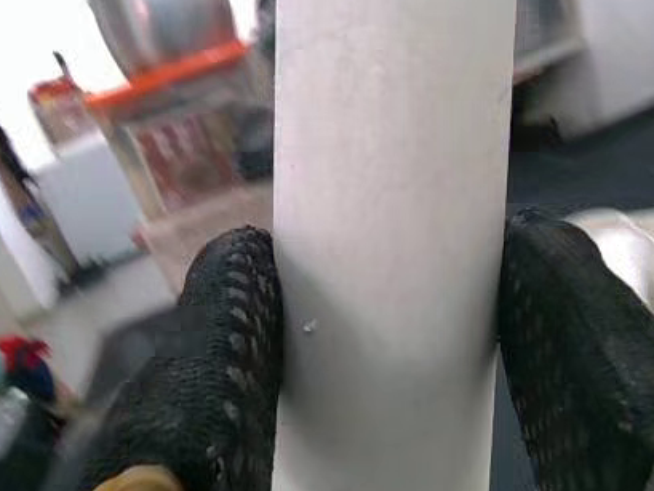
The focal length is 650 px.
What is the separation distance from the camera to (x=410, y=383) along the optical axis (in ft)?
0.280

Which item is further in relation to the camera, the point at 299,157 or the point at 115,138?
the point at 115,138

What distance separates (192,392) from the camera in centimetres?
6.2

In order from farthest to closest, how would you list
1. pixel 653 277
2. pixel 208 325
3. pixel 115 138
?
pixel 115 138 → pixel 653 277 → pixel 208 325

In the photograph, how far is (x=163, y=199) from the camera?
124.9 cm

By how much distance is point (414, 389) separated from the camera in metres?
0.086

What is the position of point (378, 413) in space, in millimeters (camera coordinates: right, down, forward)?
(7, 22, 86)

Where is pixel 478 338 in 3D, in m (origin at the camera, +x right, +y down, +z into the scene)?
(0.021, 0.012, 0.087)

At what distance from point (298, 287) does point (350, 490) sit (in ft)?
0.096

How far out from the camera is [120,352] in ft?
2.462

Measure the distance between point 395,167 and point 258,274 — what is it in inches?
0.90

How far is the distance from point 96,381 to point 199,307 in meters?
0.686

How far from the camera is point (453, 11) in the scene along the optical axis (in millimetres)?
76

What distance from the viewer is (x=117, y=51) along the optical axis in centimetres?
125.6

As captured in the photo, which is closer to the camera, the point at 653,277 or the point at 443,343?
the point at 443,343

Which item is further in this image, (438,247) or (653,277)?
(653,277)

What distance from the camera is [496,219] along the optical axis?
86 mm

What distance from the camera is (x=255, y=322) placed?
77mm

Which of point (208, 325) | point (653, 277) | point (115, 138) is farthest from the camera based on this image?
point (115, 138)

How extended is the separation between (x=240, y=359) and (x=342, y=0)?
0.043 m

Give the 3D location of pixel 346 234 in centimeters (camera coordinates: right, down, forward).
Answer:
(0.3, -0.1, 8.2)

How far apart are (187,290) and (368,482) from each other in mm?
36
